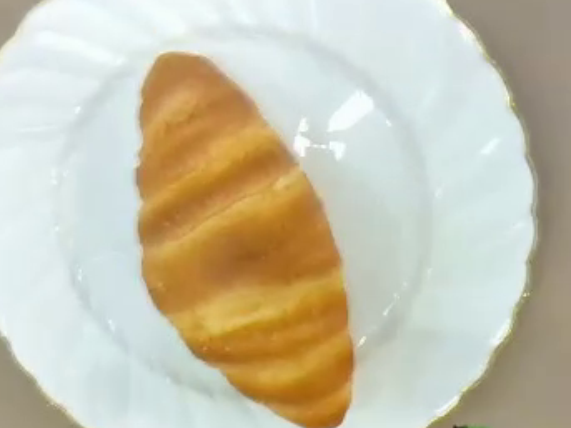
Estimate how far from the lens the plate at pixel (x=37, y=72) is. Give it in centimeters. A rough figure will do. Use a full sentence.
From the viewpoint of this photo, the plate at pixel (x=37, y=72) is 21 centimeters away.
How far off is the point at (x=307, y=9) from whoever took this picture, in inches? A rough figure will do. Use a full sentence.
The estimated depth of the point at (x=307, y=9) from the camera is 8 inches.
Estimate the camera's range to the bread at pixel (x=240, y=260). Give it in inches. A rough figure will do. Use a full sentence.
The bread at pixel (x=240, y=260) appears at a camera distance of 7 inches.
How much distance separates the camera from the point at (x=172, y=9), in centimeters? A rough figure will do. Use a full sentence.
The point at (x=172, y=9) sits 21 centimeters from the camera.
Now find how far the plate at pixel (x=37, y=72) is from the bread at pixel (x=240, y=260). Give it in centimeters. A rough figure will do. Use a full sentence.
Measured in 3D, the distance from the bread at pixel (x=240, y=260) to the plate at pixel (x=37, y=72) is 11 centimeters.
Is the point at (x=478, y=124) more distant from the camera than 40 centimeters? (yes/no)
no
